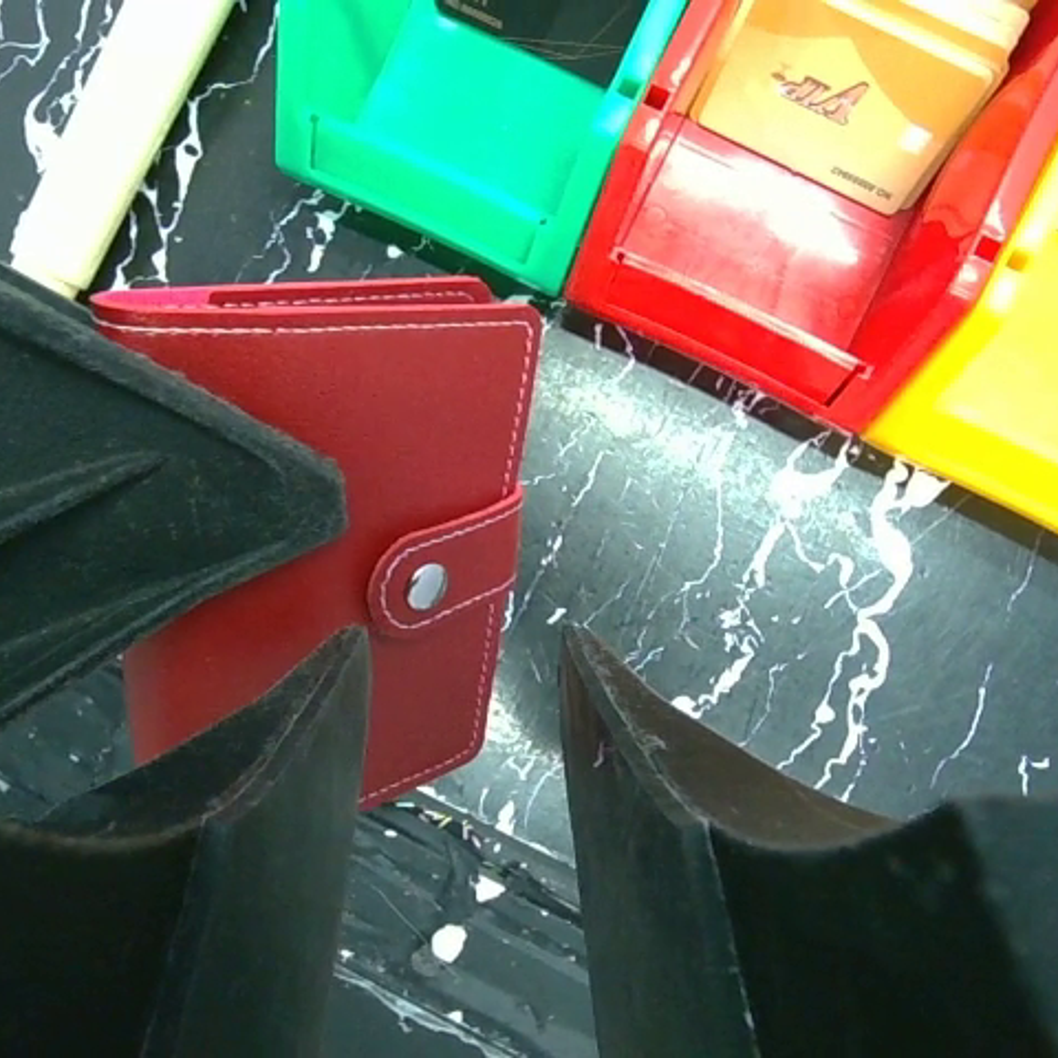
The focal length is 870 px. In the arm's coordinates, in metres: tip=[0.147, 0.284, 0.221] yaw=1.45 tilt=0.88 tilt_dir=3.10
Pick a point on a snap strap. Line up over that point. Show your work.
Snap strap: pixel (428, 583)
Spot straight below the gripper: (478, 633)
Gap right in the image ≈ -0.007 m
Gap up in the image ≈ 0.011 m
Image right, in the arm's axes = (cos(yaw), sin(yaw)) = (cos(1.45), sin(1.45)) = (0.121, 0.993)
Image up, in the arm's axes = (-sin(yaw), cos(yaw)) = (-0.993, 0.121)
Move = gap right × image right + gap up × image up = -0.007 × (0.121, 0.993) + 0.011 × (-0.993, 0.121) = (-0.012, -0.006) m
Goal = tip + move = (0.147, 0.284) + (-0.012, -0.006) = (0.135, 0.278) m
Distance to move = √((-0.012)² + (-0.006)²) = 0.013 m
Already lined up (within 0.02 m)? 0.013 < 0.02, so yes
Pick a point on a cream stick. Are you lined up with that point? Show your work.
Cream stick: pixel (120, 133)
Spot straight below the gripper: (478, 633)
Gap right in the image ≈ -0.153 m
Gap up in the image ≈ 0.179 m
Image right, in the arm's axes = (cos(yaw), sin(yaw)) = (cos(1.45), sin(1.45)) = (0.121, 0.993)
Image up, in the arm's axes = (-sin(yaw), cos(yaw)) = (-0.993, 0.121)
Move = gap right × image right + gap up × image up = -0.153 × (0.121, 0.993) + 0.179 × (-0.993, 0.121) = (-0.196, -0.130) m
Goal = tip + move = (0.147, 0.284) + (-0.196, -0.130) = (-0.049, 0.154) m
Distance to move = √((-0.196)² + (-0.130)²) = 0.235 m
Lined up (within 0.02 m)? 0.235 ≥ 0.02, so no
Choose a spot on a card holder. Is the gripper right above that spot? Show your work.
Card holder: pixel (340, 441)
Spot straight below the gripper: (478, 633)
Gap right in the image ≈ -0.019 m
Gap up in the image ≈ 0.036 m
Image right, in the arm's axes = (cos(yaw), sin(yaw)) = (cos(1.45), sin(1.45)) = (0.121, 0.993)
Image up, in the arm's axes = (-sin(yaw), cos(yaw)) = (-0.993, 0.121)
Move = gap right × image right + gap up × image up = -0.019 × (0.121, 0.993) + 0.036 × (-0.993, 0.121) = (-0.038, -0.015) m
Goal = tip + move = (0.147, 0.284) + (-0.038, -0.015) = (0.109, 0.269) m
Distance to move = √((-0.038)² + (-0.015)²) = 0.041 m
Lined up (within 0.02 m)? 0.041 ≥ 0.02, so no
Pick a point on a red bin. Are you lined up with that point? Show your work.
Red bin: pixel (845, 91)
Spot straight below the gripper: (478, 633)
Gap right in the image ≈ 0.121 m
Gap up in the image ≈ 0.186 m
Image right, in the arm's axes = (cos(yaw), sin(yaw)) = (cos(1.45), sin(1.45)) = (0.121, 0.993)
Image up, in the arm's axes = (-sin(yaw), cos(yaw)) = (-0.993, 0.121)
Move = gap right × image right + gap up × image up = 0.121 × (0.121, 0.993) + 0.186 × (-0.993, 0.121) = (-0.170, 0.143) m
Goal = tip + move = (0.147, 0.284) + (-0.170, 0.143) = (-0.023, 0.427) m
Distance to move = √((-0.170)² + 0.143²) = 0.222 m
Lined up (within 0.02 m)? 0.222 ≥ 0.02, so no
